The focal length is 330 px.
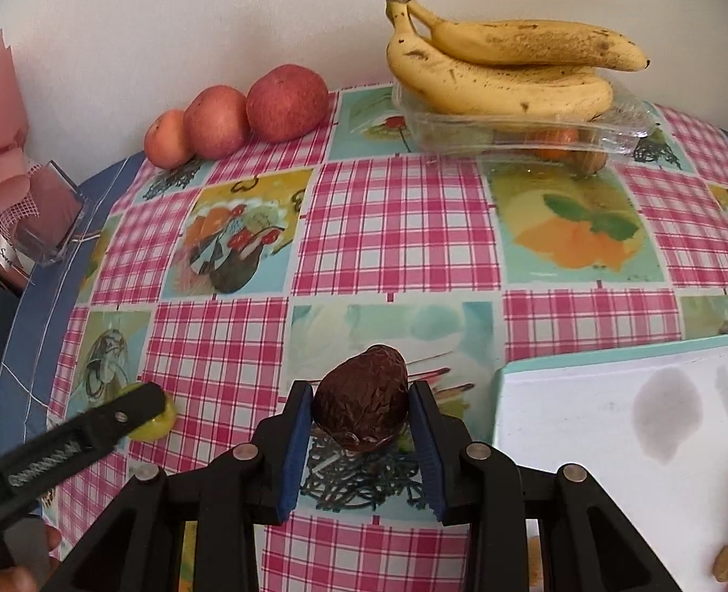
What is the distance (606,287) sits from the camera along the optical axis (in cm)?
15.4

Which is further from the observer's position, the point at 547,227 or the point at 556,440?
the point at 547,227

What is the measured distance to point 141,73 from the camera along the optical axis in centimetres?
28.2

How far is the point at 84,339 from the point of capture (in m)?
0.244

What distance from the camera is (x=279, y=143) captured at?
0.293 metres

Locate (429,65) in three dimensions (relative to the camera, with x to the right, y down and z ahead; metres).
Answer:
(0.041, -0.141, 0.163)

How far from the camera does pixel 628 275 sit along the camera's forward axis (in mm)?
153

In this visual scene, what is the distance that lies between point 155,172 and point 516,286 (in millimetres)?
419

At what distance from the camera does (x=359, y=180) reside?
0.237 meters

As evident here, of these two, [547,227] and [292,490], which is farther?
[547,227]

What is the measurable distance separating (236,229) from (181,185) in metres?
0.131

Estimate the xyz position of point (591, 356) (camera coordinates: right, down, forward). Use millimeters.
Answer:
(105, 27, 124)

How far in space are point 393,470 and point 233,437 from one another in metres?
0.096

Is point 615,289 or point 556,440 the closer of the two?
point 556,440

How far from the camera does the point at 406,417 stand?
117mm

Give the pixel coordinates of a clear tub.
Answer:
(520, 129)

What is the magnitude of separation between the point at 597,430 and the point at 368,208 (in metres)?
0.195

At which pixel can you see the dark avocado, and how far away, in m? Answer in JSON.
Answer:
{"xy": [361, 401], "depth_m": 0.110}

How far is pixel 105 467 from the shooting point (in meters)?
0.178
